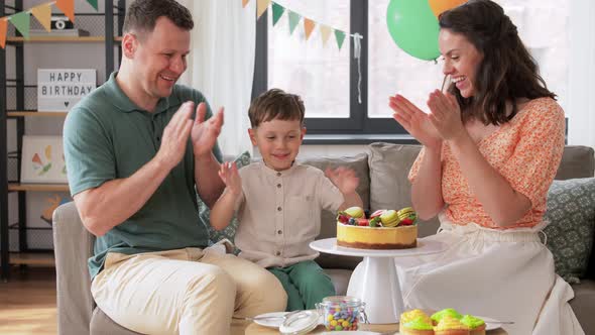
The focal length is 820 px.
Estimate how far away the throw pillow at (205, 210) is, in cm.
305.9
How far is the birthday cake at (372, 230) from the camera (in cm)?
199.2
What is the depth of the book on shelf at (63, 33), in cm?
472.7
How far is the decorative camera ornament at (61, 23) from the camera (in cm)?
474.6
